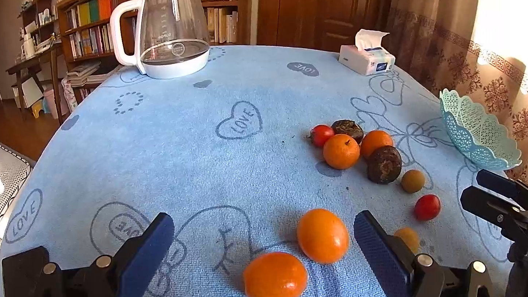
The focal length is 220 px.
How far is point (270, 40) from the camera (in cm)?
133.3
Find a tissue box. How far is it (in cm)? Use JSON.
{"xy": [369, 61], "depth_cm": 43.5}
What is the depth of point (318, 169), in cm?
23.5
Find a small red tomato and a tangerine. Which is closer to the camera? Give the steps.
Small red tomato: at (428, 207), depth ~ 17.5 cm
Tangerine: at (341, 151), depth ~ 22.2 cm
Comparison: 17.5 < 22.2
Closer to the camera: small red tomato
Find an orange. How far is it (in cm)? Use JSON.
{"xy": [323, 235], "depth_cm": 14.5}
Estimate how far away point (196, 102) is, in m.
0.318
